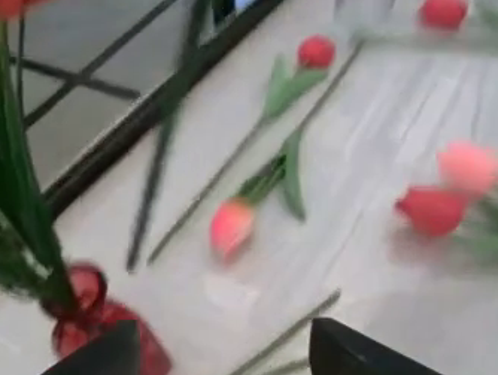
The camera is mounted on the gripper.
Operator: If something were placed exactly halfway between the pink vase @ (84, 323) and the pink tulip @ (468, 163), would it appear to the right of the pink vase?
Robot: Yes.
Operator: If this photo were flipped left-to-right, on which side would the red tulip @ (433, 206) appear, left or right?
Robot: Left.
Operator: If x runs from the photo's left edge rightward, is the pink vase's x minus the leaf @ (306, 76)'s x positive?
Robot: No.
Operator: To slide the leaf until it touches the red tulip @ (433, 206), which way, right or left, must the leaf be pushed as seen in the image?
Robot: Right.
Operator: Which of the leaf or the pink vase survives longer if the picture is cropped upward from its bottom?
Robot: The leaf.
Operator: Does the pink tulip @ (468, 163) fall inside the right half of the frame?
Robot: Yes.
